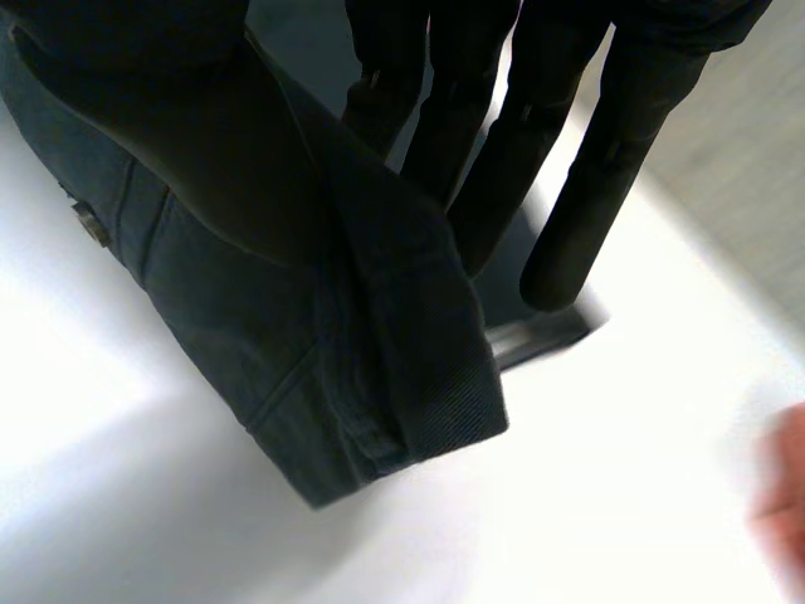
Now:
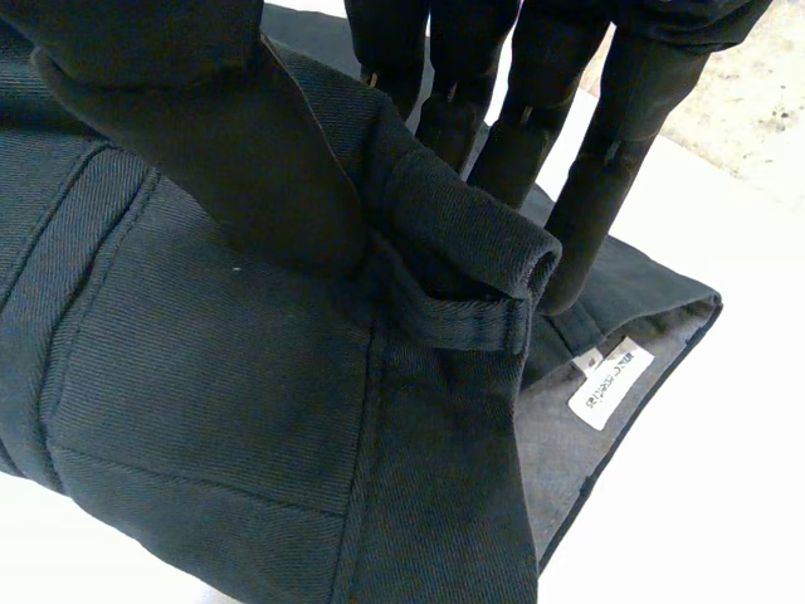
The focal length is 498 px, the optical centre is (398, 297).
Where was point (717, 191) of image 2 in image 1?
[637, 206]
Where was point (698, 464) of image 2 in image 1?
[534, 377]
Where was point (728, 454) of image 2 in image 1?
[557, 377]
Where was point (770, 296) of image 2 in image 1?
[639, 291]
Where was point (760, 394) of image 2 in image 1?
[597, 349]
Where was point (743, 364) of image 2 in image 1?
[595, 329]
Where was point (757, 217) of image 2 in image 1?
[662, 233]
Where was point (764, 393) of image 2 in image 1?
[601, 349]
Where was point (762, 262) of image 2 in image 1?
[647, 267]
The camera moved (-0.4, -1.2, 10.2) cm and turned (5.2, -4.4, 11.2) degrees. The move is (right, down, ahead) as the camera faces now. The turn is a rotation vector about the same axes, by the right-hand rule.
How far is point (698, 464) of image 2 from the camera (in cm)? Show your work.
Same point in image 1: (534, 377)
Lens distortion: small
Without the rotation = (534, 377) rotated by (-5.2, 4.4, -11.2) degrees = (597, 393)
Parallax in x = 597 - 698 = -101 px
Pixels from centre = 597 - 398 = 199 px
Depth = (focal length × move right - pixels from centre × move ahead) / parallax = (498 × (-0.4) - 199 × 10.2) / (-101) = (-199.2 - 2029.8) / (-101) = -2229 / (-101) = 22.1 cm
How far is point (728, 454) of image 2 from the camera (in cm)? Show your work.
Same point in image 1: (557, 377)
Lens distortion: small
Without the rotation = (557, 377) rotated by (-5.2, 4.4, -11.2) degrees = (621, 389)
Parallax in x = 621 - 728 = -107 px
Pixels from centre = 621 - 398 = 223 px
Depth = (focal length × move right - pixels from centre × move ahead) / parallax = (498 × (-0.4) - 223 × 10.2) / (-107) = (-199.2 - 2274.6) / (-107) = -2473.8 / (-107) = 23.1 cm
